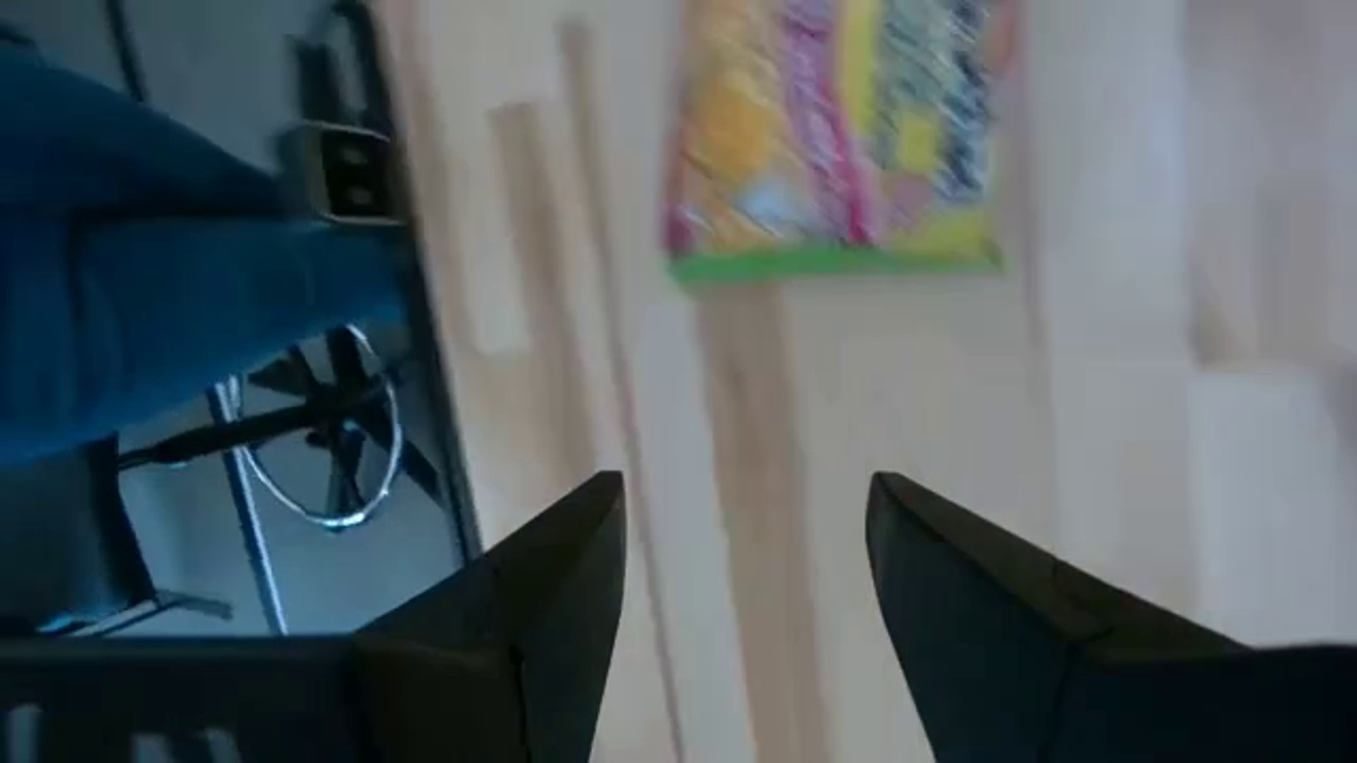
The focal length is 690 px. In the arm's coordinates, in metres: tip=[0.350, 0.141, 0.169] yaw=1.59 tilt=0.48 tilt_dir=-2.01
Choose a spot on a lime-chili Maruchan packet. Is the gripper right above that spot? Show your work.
Lime-chili Maruchan packet: at (836, 140)
Going straight down, the gripper lands at: (905, 371)
Error right in the picture ≈ -0.019 m
Error up in the picture ≈ 0.079 m
Picture right, in the arm's axes = (cos(yaw), sin(yaw)) = (cos(1.59), sin(1.59)) = (-0.019, 1.000)
Picture up, in the arm's axes = (-sin(yaw), cos(yaw)) = (-1.000, -0.019)
Move = error right · picture right + error up · picture up = -0.019 · (-0.019, 1.000) + 0.079 · (-1.000, -0.019) = (-0.079, -0.021) m
New position = tip + move = (0.350, 0.141) + (-0.079, -0.021) = (0.271, 0.120) m
Distance to move = √((-0.079)² + (-0.021)²) = 0.082 m
Lined up (within 0.02 m)? 0.082 ≥ 0.02, so no
